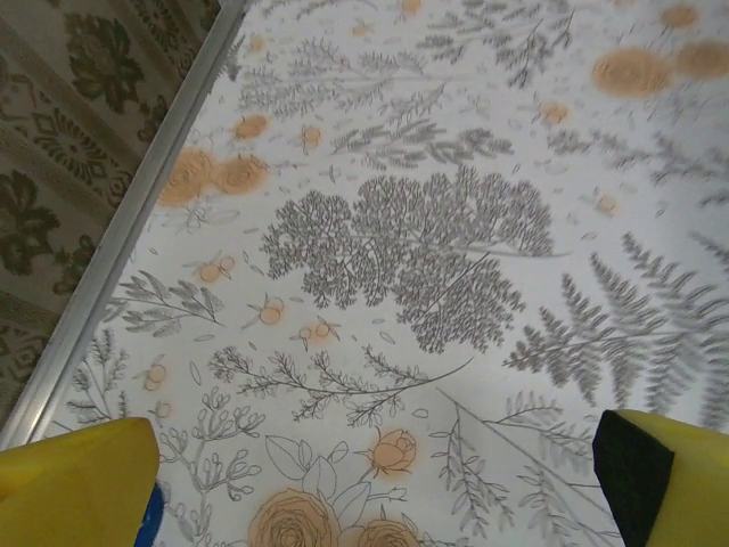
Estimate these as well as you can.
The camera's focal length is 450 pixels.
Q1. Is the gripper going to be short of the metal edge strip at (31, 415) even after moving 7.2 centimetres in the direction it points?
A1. yep

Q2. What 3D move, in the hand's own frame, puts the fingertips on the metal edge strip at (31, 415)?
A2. You'd move 222 millimetres to the left, 136 millimetres down and 147 millimetres forward.

